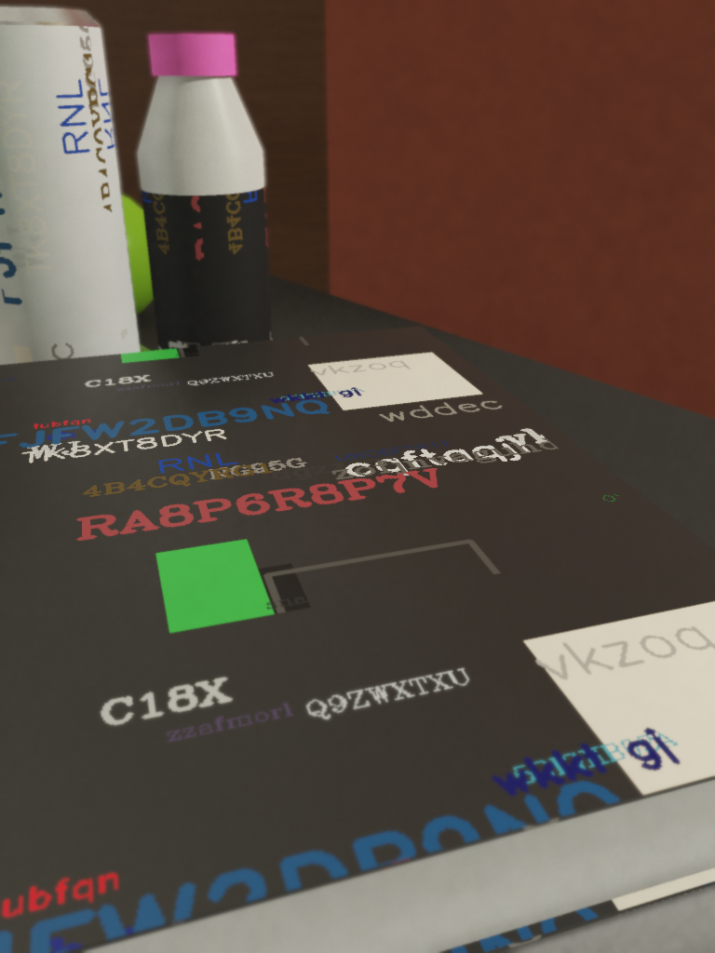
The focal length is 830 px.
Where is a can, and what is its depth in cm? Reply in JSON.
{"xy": [60, 194], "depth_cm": 27.7}
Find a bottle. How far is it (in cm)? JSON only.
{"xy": [203, 198], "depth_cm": 30.0}
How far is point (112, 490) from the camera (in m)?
0.20
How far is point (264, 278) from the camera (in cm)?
33.0
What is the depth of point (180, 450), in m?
0.22
